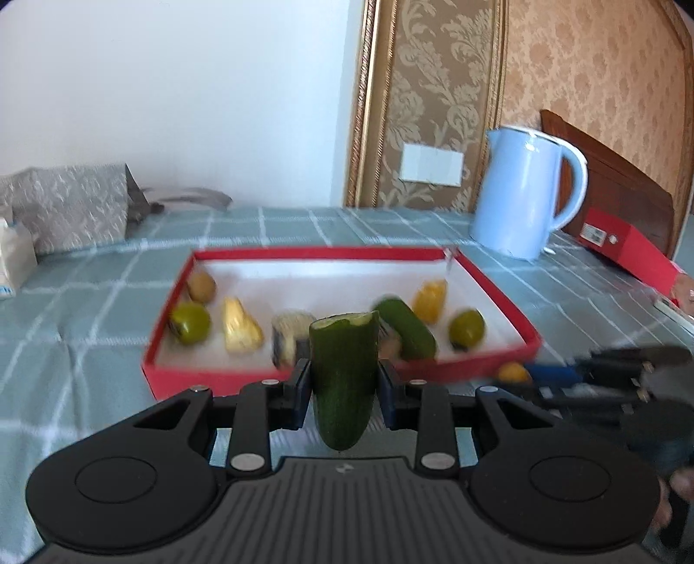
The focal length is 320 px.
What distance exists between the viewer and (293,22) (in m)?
0.55

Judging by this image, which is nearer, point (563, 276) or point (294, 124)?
point (563, 276)

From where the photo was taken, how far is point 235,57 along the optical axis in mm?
559

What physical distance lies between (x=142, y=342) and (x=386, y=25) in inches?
28.70

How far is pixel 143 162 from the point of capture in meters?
0.60

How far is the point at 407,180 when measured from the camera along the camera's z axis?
28.88 inches

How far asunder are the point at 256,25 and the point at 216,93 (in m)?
0.19

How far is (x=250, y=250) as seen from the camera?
34.6cm

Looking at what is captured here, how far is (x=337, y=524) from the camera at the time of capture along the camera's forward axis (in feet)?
0.14

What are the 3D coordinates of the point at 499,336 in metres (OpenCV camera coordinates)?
(0.154, 0.046, 0.293)

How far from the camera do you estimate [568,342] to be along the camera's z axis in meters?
0.31

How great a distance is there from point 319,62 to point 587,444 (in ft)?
2.64

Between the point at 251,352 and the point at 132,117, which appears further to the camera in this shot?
the point at 132,117

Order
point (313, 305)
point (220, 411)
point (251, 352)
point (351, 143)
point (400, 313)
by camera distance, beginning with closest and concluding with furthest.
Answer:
point (220, 411) < point (251, 352) < point (400, 313) < point (313, 305) < point (351, 143)

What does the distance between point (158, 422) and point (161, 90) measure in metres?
0.76

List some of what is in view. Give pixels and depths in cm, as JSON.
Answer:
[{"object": "checked tablecloth", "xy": [87, 313], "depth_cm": 25.7}]

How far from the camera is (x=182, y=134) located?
1.994 ft

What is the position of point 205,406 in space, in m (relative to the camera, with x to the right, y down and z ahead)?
(-0.039, 0.033, 0.082)
